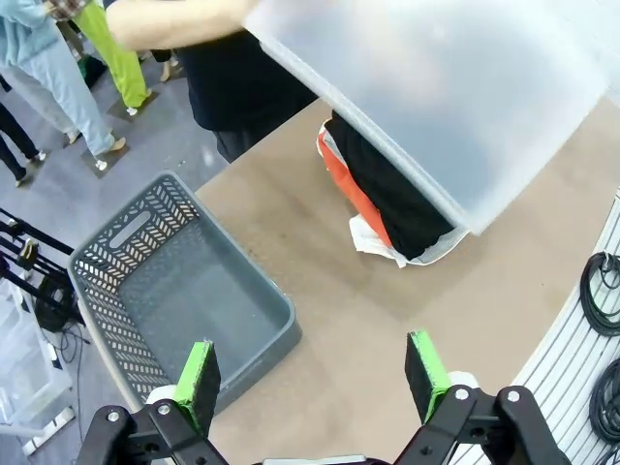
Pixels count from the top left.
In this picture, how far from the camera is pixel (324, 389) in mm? roughly 442 mm
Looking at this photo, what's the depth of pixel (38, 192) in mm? roughly 1973 mm
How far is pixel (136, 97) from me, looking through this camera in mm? roughly 2084 mm
